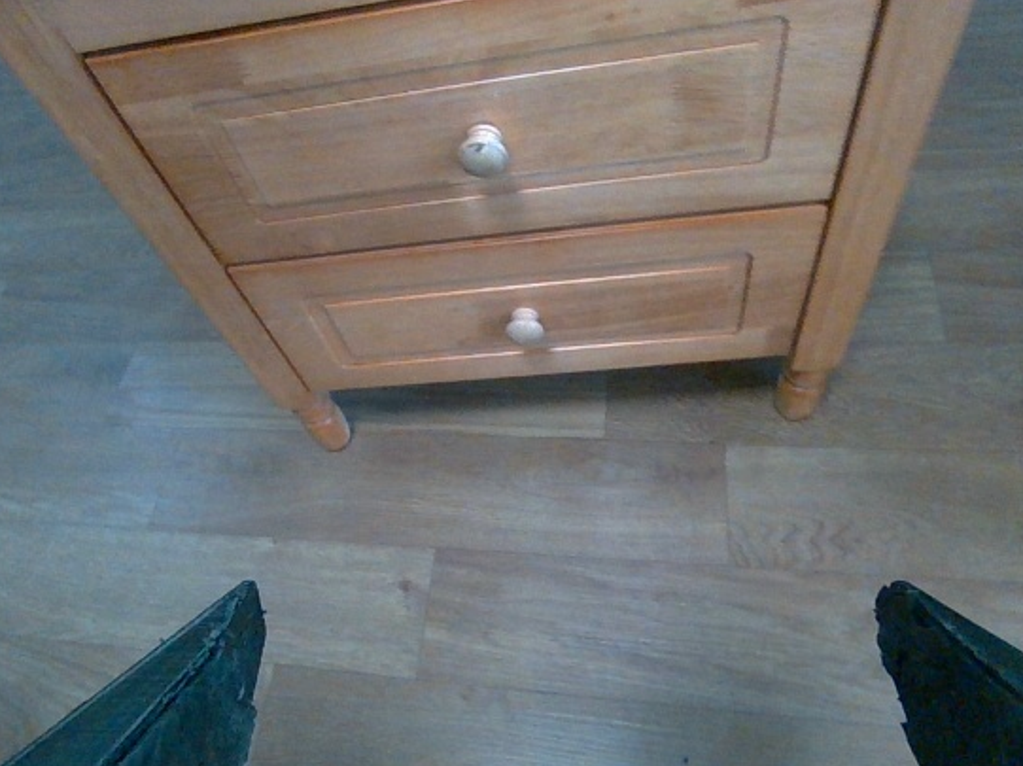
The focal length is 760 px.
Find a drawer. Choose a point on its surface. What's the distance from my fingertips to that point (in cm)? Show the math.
Where the fingertips would meet: pixel (554, 600), depth ≈ 10.0 cm
Drawer: pixel (702, 288), depth ≈ 48.1 cm
Ahead = object depth - fingertip depth = 48.1 - 10.0 = 38.1 cm
Right of the fingertips ≈ 12.4 cm
Down from the fingertips ≈ -11.4 cm
Straight-line distance = √(ahead² + right² + down²) = √(38.1² + 12.4² + (-11.4)²) = 41.7 cm
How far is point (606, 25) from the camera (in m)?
0.331
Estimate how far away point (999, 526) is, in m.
0.570
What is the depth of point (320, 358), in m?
0.568
